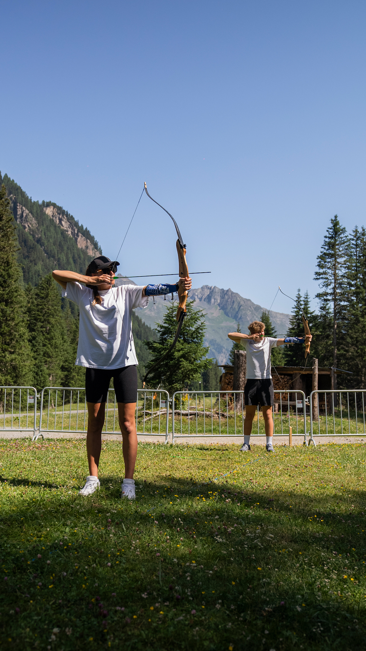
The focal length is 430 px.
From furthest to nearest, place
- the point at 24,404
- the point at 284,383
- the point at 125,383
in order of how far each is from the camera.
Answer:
1. the point at 24,404
2. the point at 284,383
3. the point at 125,383

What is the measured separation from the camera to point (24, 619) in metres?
2.09

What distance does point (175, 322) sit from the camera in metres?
25.8

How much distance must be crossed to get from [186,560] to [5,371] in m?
35.7

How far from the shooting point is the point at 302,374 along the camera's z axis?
88.0 ft

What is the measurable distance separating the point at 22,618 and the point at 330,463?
5.30m

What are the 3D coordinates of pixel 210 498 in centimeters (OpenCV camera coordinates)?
(26, 165, 414)

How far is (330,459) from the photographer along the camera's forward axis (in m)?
6.81

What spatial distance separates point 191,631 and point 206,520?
1.50 metres

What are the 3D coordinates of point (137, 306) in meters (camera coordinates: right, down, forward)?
(-0.46, -0.19, 4.34)

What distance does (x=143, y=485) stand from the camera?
14.9ft

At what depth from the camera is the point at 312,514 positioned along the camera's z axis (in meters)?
3.88

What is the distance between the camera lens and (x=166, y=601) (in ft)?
7.54

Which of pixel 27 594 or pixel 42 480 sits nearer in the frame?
pixel 27 594

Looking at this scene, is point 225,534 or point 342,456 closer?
point 225,534

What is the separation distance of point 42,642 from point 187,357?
2411 centimetres

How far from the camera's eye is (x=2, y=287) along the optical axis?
36.2m

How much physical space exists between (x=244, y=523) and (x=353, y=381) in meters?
37.6

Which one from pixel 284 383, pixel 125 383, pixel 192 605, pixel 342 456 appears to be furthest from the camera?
pixel 284 383

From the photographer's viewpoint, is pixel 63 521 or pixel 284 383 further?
pixel 284 383

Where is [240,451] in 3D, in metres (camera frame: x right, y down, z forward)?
(0.99, 2.18, 7.49)

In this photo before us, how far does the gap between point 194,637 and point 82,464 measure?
384 cm

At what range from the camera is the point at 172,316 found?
87.0 ft
